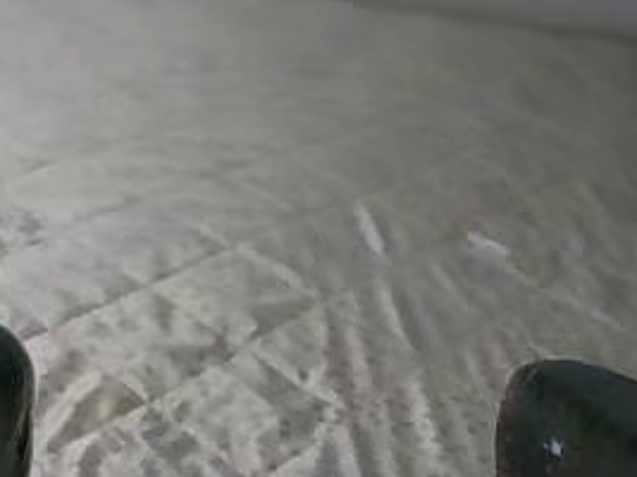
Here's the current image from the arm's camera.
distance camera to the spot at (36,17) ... 114.3 centimeters
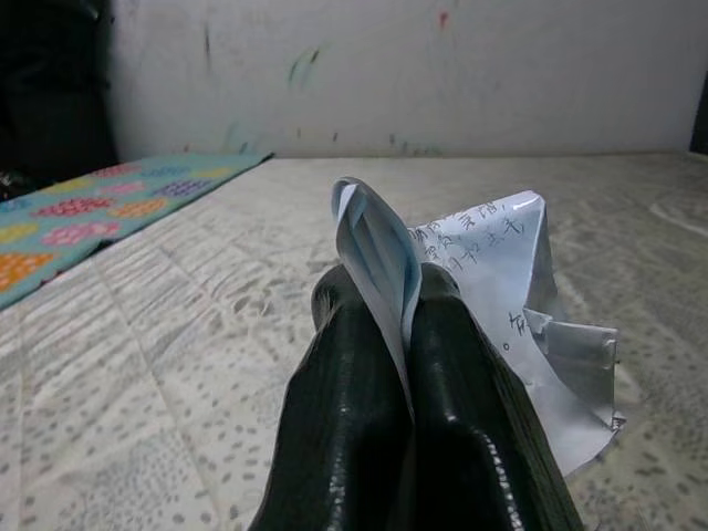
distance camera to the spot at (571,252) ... 64.0 centimeters
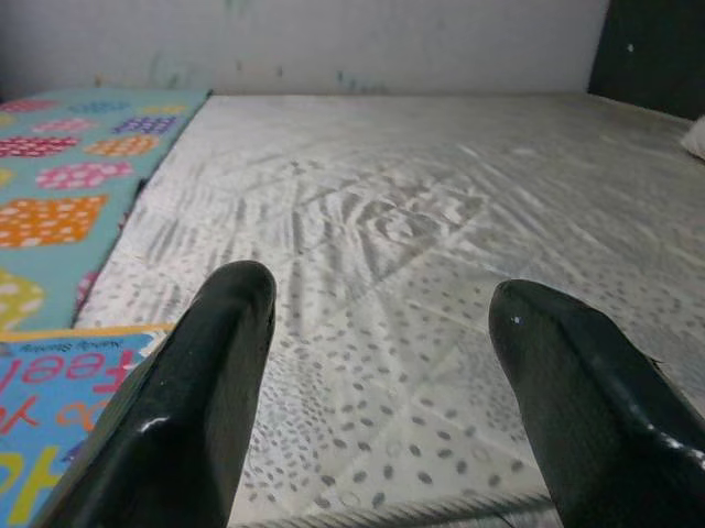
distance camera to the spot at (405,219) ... 56.1 centimeters
